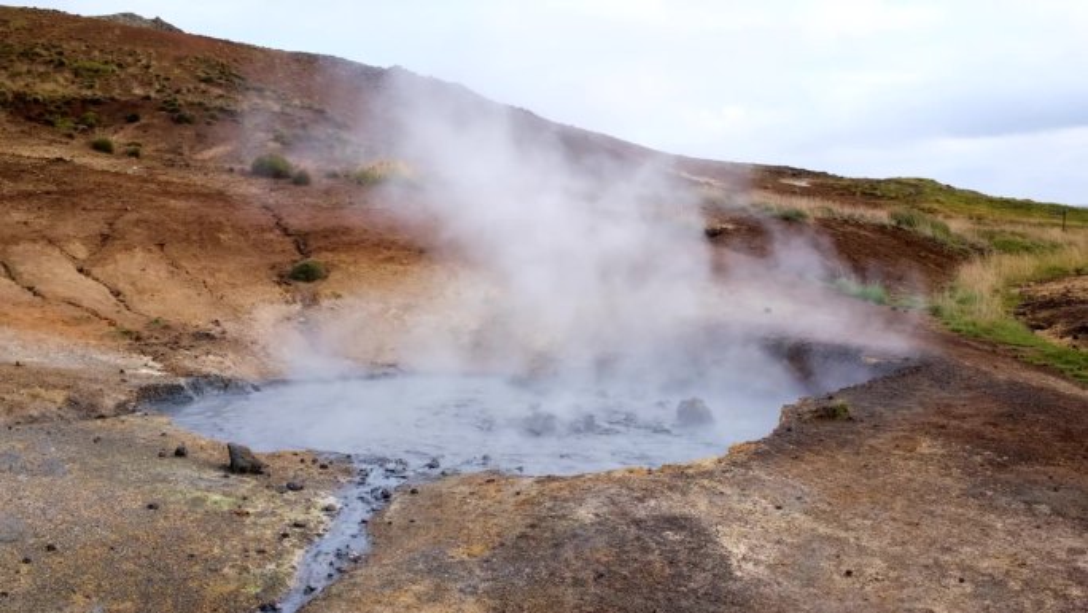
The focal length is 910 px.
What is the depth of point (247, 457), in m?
6.773
